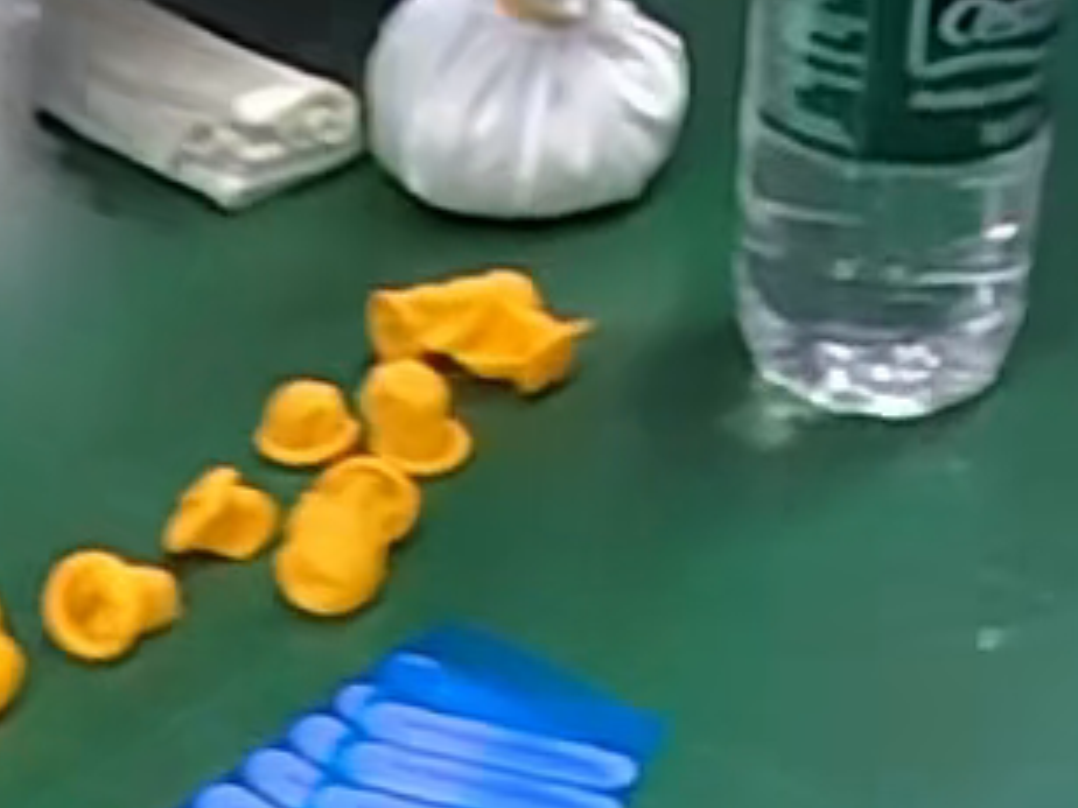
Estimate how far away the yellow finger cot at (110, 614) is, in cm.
40.6
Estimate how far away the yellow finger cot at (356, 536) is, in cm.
42.1
